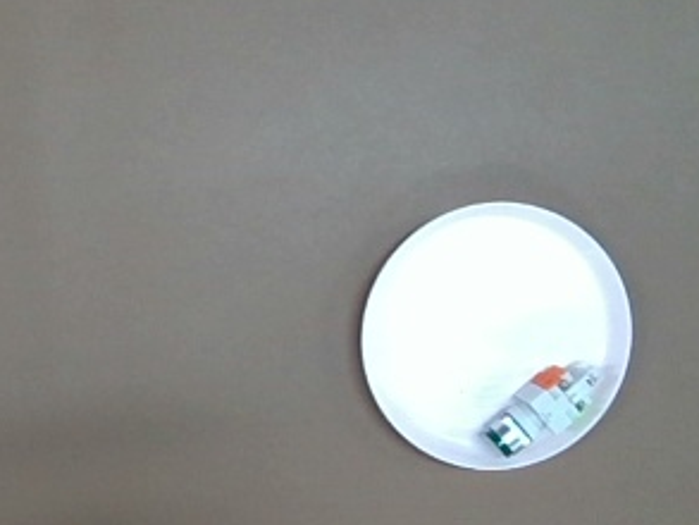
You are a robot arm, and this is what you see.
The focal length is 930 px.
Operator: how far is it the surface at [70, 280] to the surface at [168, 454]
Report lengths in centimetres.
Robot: 14.3 centimetres
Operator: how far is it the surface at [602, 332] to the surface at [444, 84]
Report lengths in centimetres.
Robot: 20.3 centimetres
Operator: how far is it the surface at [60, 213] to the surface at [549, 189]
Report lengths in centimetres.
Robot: 33.9 centimetres
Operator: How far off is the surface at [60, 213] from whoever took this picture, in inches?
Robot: 24.9 inches
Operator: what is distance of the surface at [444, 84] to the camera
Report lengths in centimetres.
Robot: 66.8 centimetres
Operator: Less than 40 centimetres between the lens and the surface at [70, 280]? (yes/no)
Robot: no
